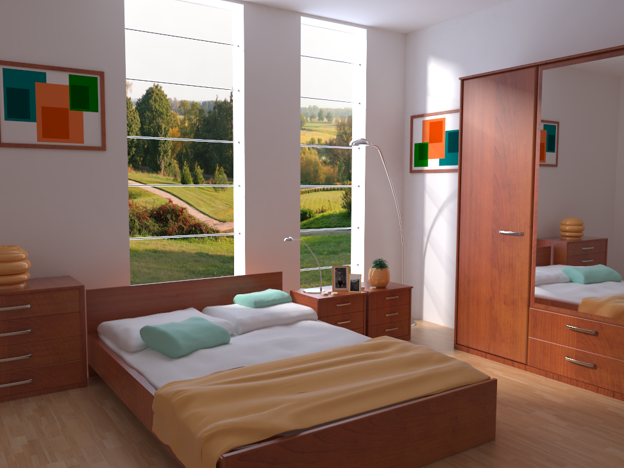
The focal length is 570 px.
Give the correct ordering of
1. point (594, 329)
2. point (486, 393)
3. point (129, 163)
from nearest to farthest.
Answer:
point (486, 393), point (594, 329), point (129, 163)

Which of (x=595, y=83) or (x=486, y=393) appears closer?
(x=486, y=393)

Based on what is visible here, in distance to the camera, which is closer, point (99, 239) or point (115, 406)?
point (115, 406)

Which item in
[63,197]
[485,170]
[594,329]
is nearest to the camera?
[594,329]

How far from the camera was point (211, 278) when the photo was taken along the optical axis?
13.1ft

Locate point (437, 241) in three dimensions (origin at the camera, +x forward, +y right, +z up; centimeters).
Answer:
(499, 109, -6)

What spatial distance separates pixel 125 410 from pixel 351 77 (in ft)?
16.2

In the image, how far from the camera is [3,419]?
293 centimetres

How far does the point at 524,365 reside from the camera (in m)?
3.77

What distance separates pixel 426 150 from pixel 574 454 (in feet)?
9.81

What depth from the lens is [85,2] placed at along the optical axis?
11.9ft

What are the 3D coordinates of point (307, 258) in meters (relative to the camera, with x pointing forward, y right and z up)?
(6.88, -0.05, -0.30)

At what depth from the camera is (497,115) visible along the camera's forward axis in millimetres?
3859

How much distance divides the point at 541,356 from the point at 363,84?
268 cm

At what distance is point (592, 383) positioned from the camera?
11.2ft

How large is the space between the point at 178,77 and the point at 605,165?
14.5 ft

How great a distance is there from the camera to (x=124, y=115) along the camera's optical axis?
150 inches

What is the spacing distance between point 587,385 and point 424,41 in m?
3.10

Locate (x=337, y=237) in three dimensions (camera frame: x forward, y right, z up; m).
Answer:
(6.95, 0.31, -0.04)

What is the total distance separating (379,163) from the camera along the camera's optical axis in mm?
5120

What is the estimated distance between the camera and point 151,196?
6.08 meters

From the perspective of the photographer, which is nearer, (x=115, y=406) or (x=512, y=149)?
(x=115, y=406)

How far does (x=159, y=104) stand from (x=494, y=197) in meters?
3.77
